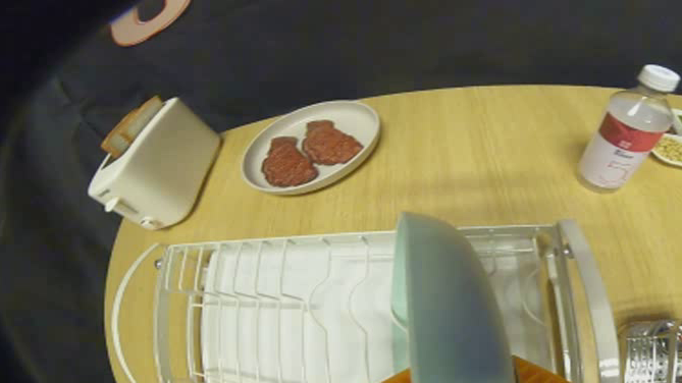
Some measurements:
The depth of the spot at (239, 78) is 0.573 meters.
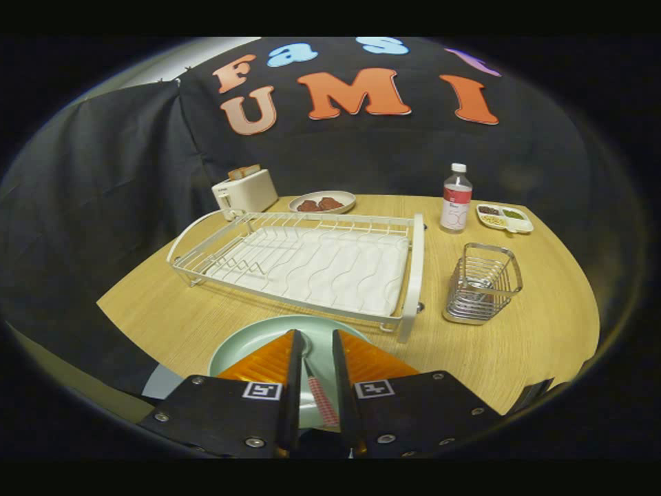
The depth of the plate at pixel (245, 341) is 0.252 meters.
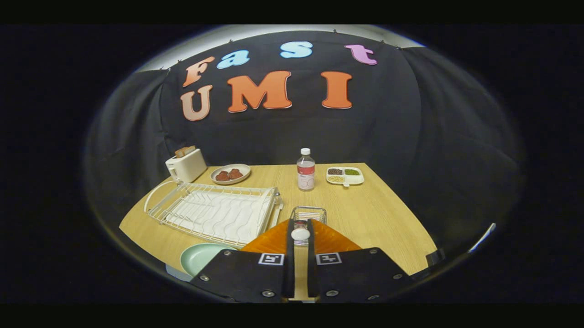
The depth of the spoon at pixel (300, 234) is 0.101 meters.
